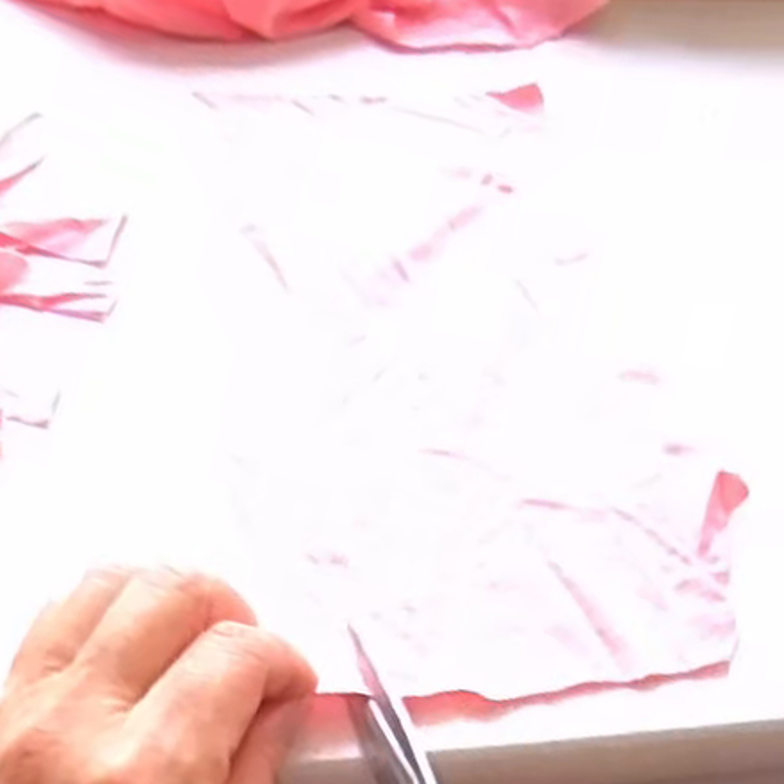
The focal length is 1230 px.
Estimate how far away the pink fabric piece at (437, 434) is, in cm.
43.7
